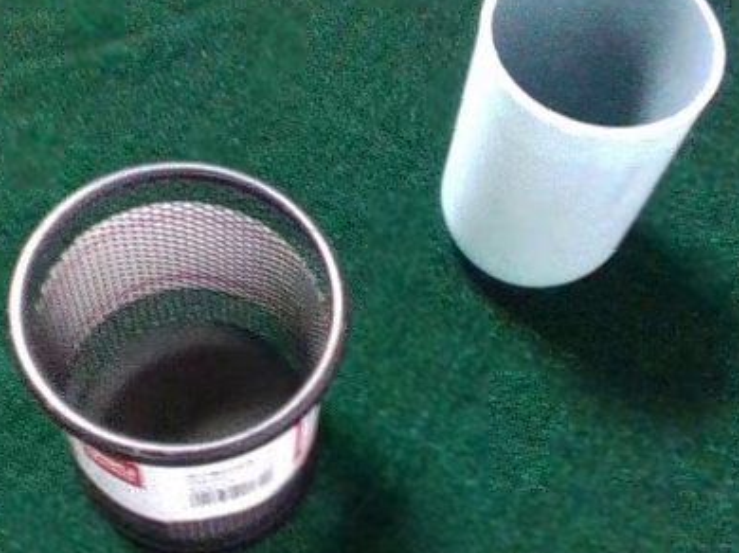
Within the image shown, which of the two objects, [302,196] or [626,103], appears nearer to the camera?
[626,103]

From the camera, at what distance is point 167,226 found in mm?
337

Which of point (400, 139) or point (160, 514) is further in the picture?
point (400, 139)

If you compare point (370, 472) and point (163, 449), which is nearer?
point (163, 449)

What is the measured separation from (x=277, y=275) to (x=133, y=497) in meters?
0.08

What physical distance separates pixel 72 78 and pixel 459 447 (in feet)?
0.69

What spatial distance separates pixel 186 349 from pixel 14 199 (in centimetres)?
9.5

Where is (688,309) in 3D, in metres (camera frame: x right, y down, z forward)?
(0.116, 0.012, 0.425)

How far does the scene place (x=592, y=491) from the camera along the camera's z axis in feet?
1.27

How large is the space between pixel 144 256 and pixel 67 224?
4.1 cm

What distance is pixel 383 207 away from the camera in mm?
435

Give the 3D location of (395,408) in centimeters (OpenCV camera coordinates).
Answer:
(0.9, 4.6, 39.4)

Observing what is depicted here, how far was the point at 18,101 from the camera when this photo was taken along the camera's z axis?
44.1cm

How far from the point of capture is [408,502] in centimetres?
37.7

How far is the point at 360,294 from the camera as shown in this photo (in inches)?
16.34

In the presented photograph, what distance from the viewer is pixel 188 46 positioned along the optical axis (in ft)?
1.52

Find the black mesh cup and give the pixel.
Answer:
(179, 360)

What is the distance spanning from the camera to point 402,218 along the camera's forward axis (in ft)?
1.42
